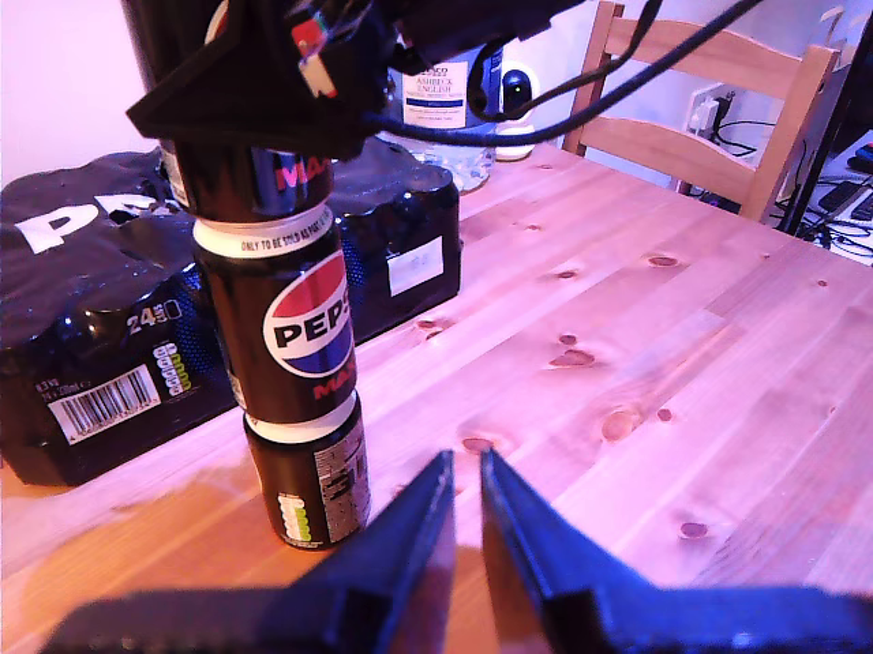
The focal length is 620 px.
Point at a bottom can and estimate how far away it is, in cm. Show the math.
Position in the image: (310, 463)
Edges: (263, 486), (365, 464)
Size in pixels = sqrt((365 - 263)**2 + (486 - 464)**2) = 104 px
Real size ~ 5.9 cm
Distance from the camera = focal length * real size / size in pixels = 620 * 5.9 / 104 = 35.2 cm
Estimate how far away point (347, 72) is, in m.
0.163
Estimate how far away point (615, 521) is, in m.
0.409
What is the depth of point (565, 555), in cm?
8.7
